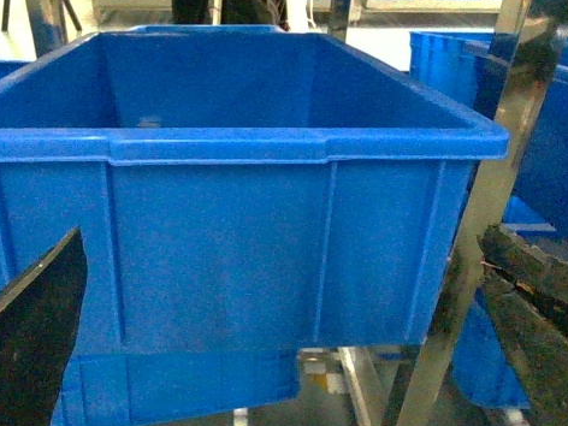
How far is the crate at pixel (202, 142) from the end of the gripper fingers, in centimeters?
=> 17.2 centimeters
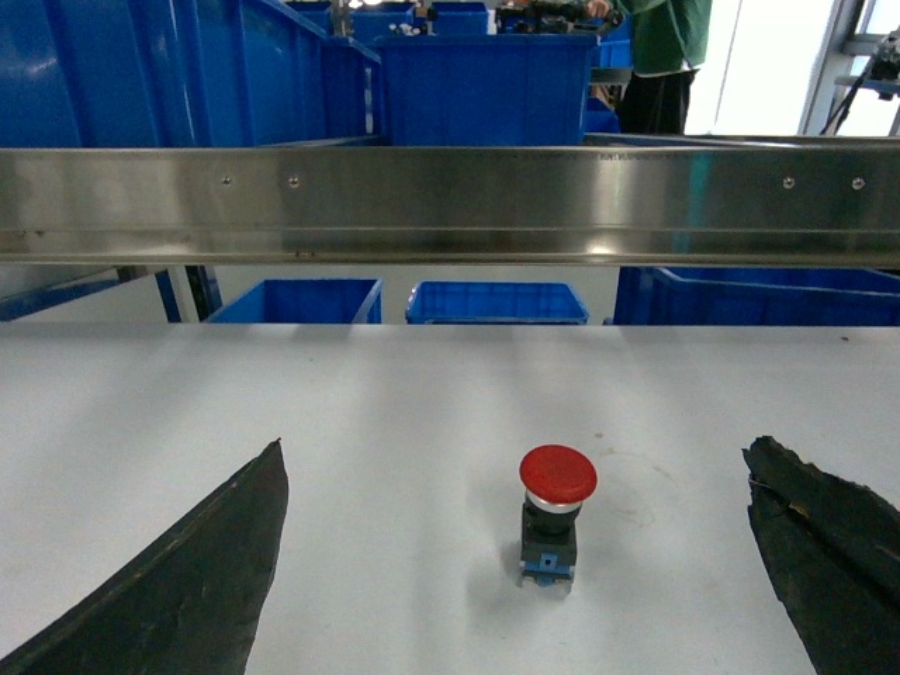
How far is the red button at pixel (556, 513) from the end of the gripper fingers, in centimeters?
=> 19.5 centimeters
